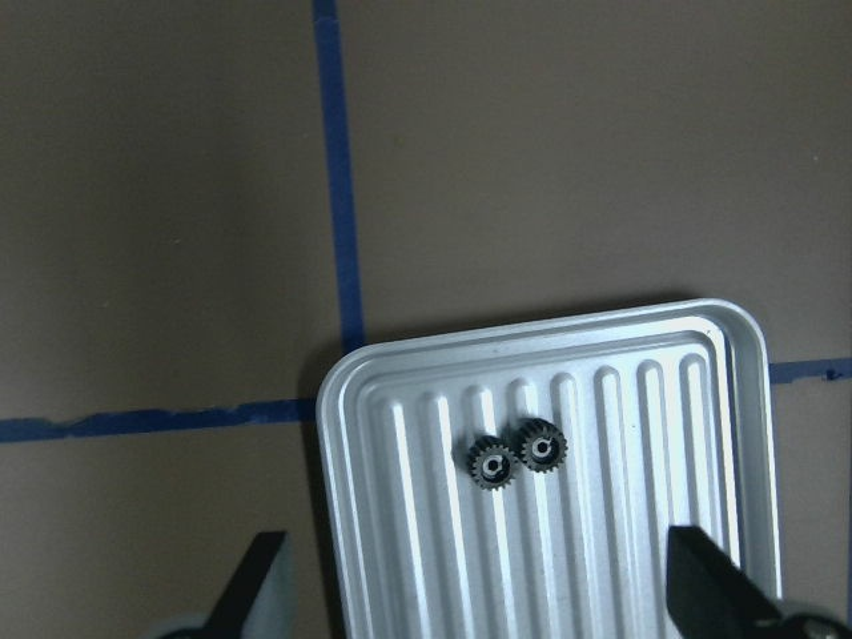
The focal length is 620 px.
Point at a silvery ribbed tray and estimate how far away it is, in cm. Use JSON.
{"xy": [638, 533], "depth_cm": 29.1}
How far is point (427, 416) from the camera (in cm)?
27.6
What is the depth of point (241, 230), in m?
0.265
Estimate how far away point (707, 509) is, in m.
0.293
